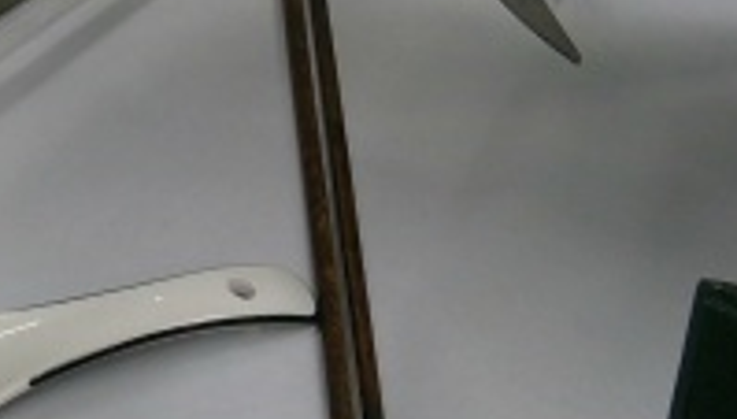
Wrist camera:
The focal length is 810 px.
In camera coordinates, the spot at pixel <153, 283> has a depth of 169 millimetres.
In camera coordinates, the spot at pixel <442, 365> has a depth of 191 millimetres.
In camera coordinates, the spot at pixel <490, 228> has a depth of 229 millimetres.
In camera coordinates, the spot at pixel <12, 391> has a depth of 145 millimetres.
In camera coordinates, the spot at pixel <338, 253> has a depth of 205 millimetres.
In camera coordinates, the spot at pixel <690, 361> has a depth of 86 millimetres.
